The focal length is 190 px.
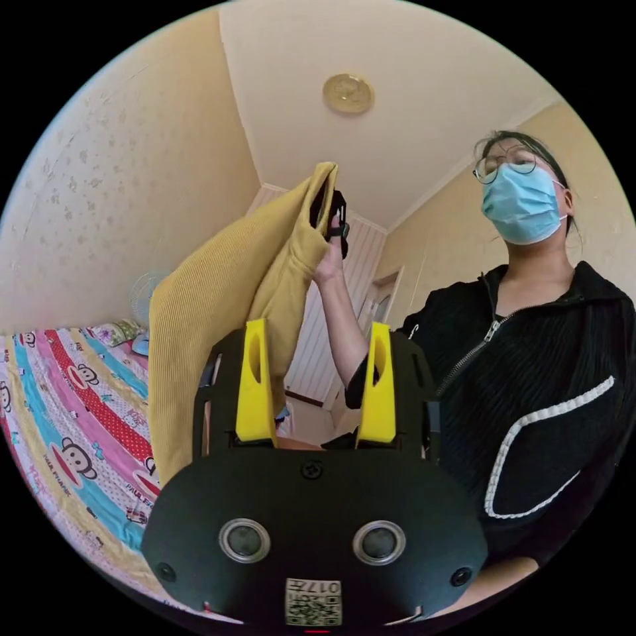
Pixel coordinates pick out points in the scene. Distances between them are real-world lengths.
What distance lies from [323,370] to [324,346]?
11.70 inches

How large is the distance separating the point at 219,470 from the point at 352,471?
0.135ft

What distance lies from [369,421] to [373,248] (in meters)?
2.532

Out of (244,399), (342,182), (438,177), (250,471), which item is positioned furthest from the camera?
(342,182)

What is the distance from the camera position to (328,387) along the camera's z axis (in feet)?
7.663

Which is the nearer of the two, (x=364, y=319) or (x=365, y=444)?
(x=365, y=444)

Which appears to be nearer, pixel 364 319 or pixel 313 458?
pixel 313 458

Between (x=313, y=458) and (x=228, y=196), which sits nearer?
(x=313, y=458)

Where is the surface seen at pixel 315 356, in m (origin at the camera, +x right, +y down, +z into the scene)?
(-0.065, 0.406, 2.289)

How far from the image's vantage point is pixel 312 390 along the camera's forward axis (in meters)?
2.307

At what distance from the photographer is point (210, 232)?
1.497 meters

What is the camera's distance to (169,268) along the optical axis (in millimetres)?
1160

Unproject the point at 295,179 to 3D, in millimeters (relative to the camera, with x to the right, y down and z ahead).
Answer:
(-309, -1771, 1888)

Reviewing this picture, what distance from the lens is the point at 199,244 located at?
4.610 feet

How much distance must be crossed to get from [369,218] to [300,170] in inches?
43.42

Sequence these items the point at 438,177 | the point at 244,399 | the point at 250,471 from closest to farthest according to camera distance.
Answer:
the point at 250,471 → the point at 244,399 → the point at 438,177

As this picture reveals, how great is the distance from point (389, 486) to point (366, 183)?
2.284m

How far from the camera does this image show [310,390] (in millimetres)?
2304

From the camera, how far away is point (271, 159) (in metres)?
1.570

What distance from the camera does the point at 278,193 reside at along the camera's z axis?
2.074 metres

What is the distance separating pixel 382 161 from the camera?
1.272 metres

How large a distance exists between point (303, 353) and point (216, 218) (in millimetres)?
1779

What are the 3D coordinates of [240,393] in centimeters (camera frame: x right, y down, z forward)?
(-3.4, 2.9, 7.2)
